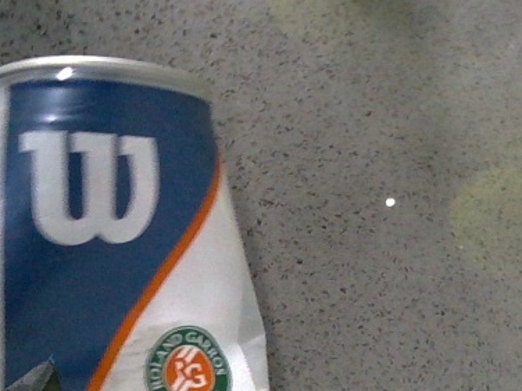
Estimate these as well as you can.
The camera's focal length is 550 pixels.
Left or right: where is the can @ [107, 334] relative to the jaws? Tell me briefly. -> To grasp the can @ [107, 334], the jaws have to slide left.
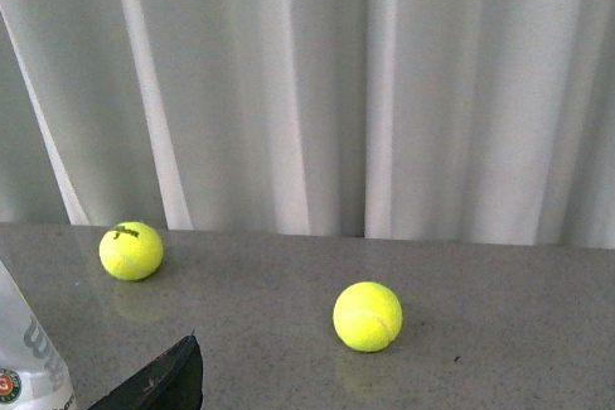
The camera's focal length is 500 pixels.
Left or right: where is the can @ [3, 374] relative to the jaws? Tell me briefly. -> To grasp the can @ [3, 374], the jaws have to slide left.
